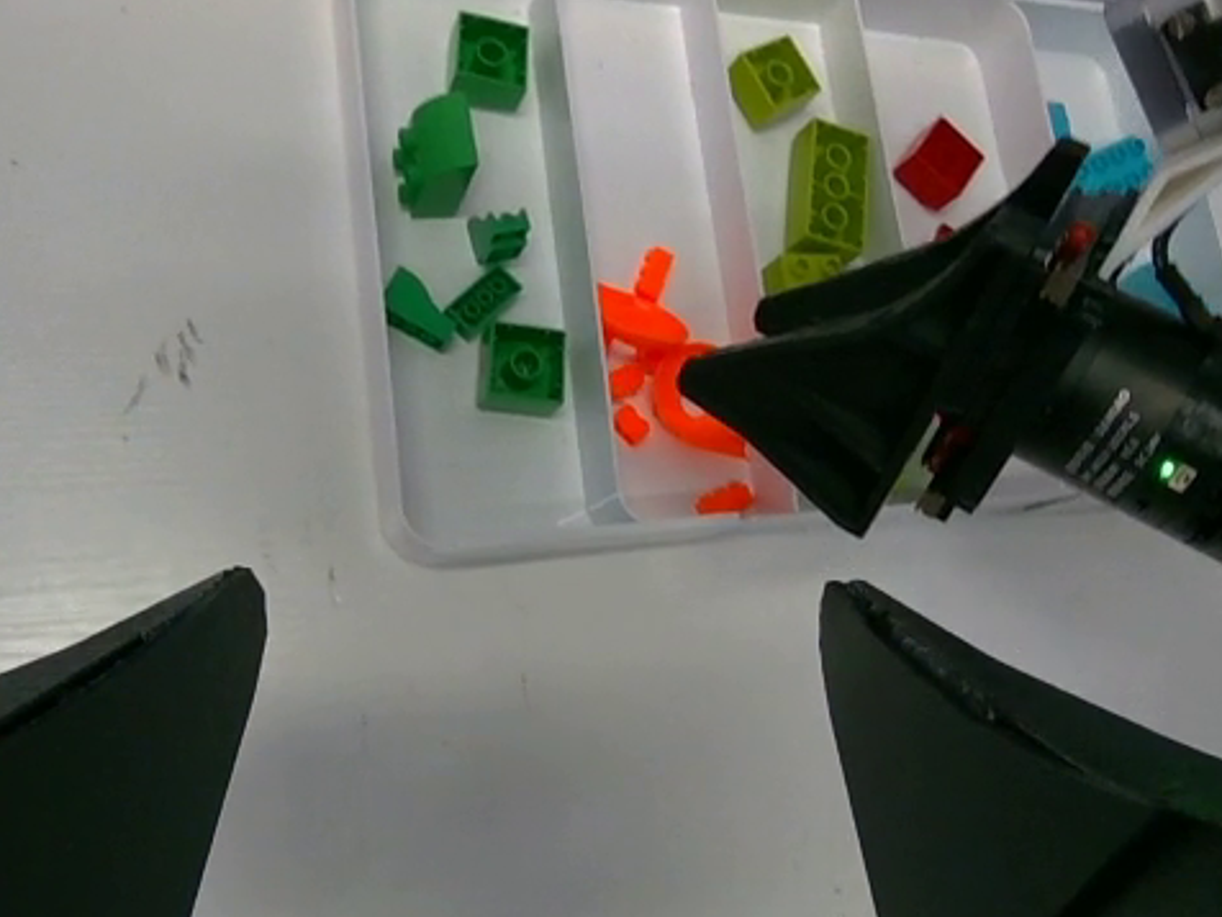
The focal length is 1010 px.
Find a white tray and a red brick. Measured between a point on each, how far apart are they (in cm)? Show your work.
White tray: pixel (507, 550), depth ≈ 40.2 cm
Red brick: pixel (938, 160), depth ≈ 49.8 cm
Offset across the image ≈ 27.9 cm
Depth offset = 49.8 − 40.2 = 9.6 cm
Total distance = √(offset across the image² + depth offset²) = √(27.9² + 9.6²) = 29.5 cm
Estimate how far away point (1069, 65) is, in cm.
57.6
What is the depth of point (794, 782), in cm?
43.0
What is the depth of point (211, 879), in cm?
35.1
